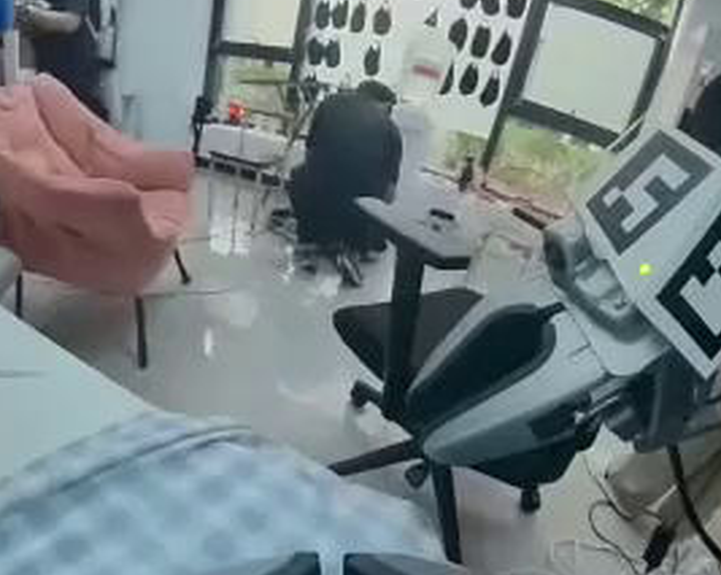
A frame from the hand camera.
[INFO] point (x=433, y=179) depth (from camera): 2.98 metres
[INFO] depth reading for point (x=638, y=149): 0.18 metres
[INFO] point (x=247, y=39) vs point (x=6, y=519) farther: point (x=247, y=39)
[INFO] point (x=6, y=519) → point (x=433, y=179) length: 3.07 metres
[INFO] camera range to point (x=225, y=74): 3.54 metres
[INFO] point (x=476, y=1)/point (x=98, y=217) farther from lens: point (x=476, y=1)
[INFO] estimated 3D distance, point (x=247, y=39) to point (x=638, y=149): 4.01 metres
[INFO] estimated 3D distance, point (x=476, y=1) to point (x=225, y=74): 2.23 metres
